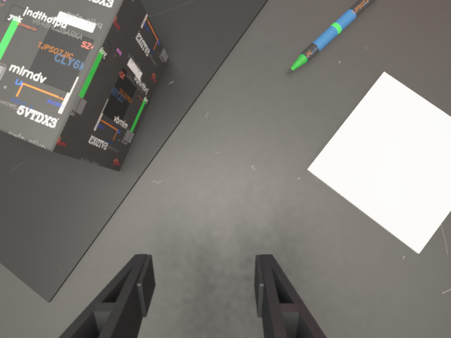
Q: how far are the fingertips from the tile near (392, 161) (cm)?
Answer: 15 cm.
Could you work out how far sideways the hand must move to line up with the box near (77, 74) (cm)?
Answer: Left: 6 cm.
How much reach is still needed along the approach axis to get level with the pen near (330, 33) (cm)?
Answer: 13 cm.
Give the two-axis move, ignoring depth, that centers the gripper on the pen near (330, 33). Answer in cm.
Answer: Right: 8 cm / up: 9 cm.
